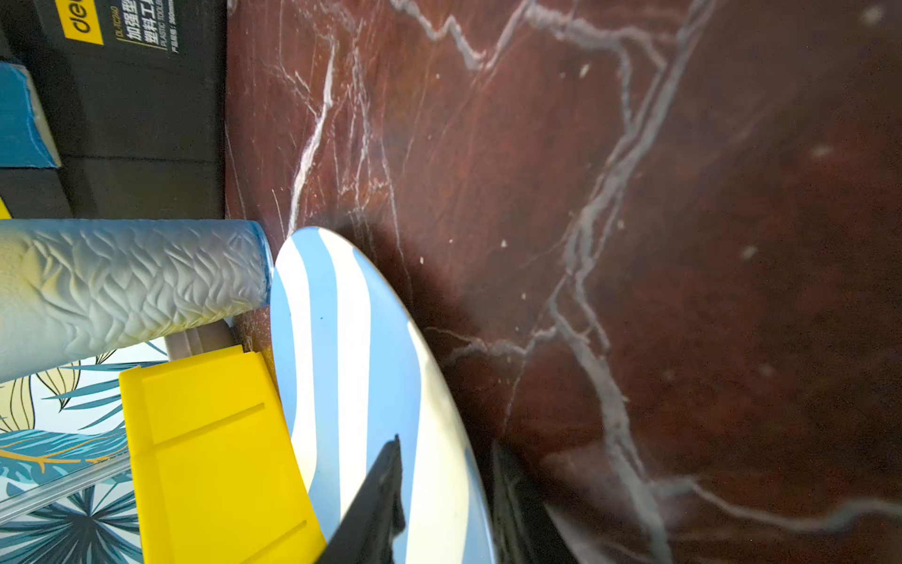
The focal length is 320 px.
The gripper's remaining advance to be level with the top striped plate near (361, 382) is 0.05 m.
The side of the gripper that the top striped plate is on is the left.
